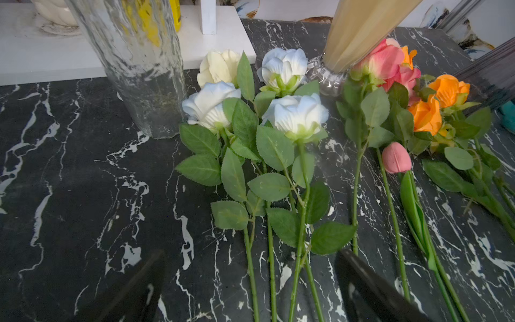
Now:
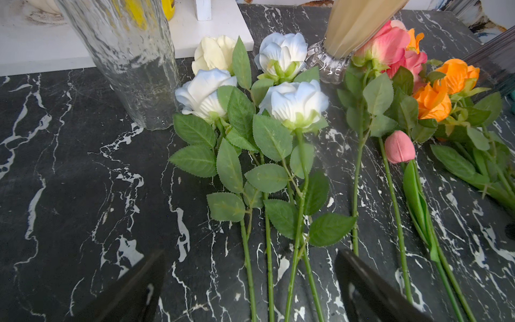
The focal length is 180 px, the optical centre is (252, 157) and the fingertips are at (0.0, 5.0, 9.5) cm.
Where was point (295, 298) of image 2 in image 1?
[297, 306]
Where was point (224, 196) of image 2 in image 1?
[229, 204]
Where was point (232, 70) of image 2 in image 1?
[236, 82]
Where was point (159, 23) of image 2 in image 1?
[171, 40]
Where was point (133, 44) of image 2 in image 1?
[146, 59]
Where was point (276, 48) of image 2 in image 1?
[279, 62]
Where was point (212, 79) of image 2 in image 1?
[218, 91]
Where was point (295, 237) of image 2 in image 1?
[298, 246]
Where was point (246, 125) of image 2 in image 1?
[249, 136]
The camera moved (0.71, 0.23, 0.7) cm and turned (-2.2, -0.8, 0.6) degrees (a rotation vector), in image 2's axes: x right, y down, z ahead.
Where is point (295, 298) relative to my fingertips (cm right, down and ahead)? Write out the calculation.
In image 1: (297, 306)
Lens distortion: small
Corrected for the turn = (297, 306) rotated by (2.2, 0.8, -0.6) degrees = (300, 295)
Disparity in x = 300 - 295 = 5 px, too small to triangulate
Depth by eye ≈ 19.2 cm
Right of the camera ≈ 4.7 cm
Down from the camera ≈ 14.1 cm
From the fingertips = (right, down, depth) - fingertips = (4.7, 14.1, 19.2) - (0.0, 5.0, 9.5) = (4.7, 9.1, 9.7) cm
If I closed now, would that point be between the fingertips? no
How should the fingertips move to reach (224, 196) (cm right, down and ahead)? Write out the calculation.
In image 1: (229, 204)
Lens distortion: small
Corrected for the turn = (229, 204) rotated by (2.2, 0.8, -0.6) degrees = (232, 197)
Disparity in x = 232 - 224 = 8 px, too small to triangulate
Depth by eye ≈ 20.1 cm
Right of the camera ≈ -3.0 cm
Down from the camera ≈ 4.1 cm
From the fingertips = (right, down, depth) - fingertips = (-3.0, 4.1, 20.1) - (0.0, 5.0, 9.5) = (-3.0, -0.9, 10.6) cm
If I closed now, would that point be between the fingertips? no
